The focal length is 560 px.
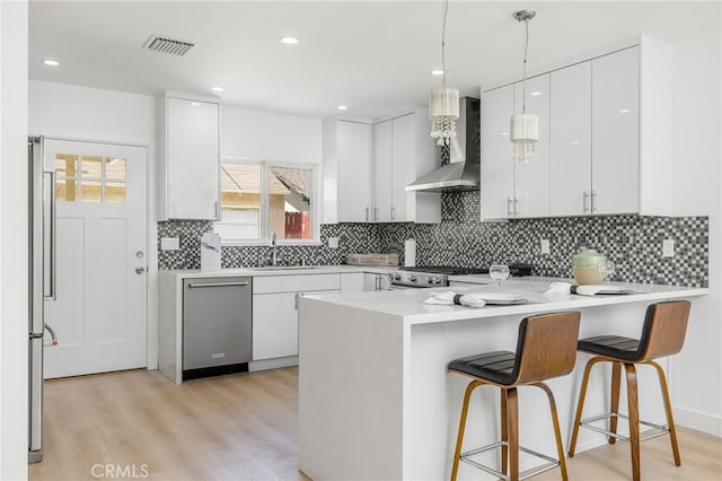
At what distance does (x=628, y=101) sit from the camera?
3.50 metres

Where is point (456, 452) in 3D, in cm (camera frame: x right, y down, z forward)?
(41, 91, 239)

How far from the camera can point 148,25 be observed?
332 centimetres

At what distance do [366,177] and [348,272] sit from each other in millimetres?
1111

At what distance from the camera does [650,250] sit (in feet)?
12.2

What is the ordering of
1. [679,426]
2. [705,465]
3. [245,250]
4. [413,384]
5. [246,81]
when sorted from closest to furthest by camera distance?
[413,384]
[705,465]
[679,426]
[246,81]
[245,250]

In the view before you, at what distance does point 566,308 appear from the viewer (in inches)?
111

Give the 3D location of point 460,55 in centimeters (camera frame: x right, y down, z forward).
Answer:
(68, -126, 381)

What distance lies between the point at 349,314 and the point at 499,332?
802 millimetres

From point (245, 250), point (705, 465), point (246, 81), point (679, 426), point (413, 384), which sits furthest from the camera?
point (245, 250)

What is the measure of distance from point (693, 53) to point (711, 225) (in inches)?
42.6

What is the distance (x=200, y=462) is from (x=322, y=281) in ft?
8.11

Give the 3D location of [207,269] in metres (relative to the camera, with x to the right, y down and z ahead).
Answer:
(-1.34, 0.25, 4.87)

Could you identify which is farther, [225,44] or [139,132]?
[139,132]

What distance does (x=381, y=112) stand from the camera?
558 centimetres

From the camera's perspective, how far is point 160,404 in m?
3.92

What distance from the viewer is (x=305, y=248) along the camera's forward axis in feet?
19.2

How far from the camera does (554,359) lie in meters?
2.33

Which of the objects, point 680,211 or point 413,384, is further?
point 680,211

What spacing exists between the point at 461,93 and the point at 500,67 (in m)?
0.72

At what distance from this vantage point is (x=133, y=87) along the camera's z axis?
15.3ft

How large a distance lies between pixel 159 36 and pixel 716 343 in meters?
3.92

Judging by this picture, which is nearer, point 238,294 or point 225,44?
point 225,44
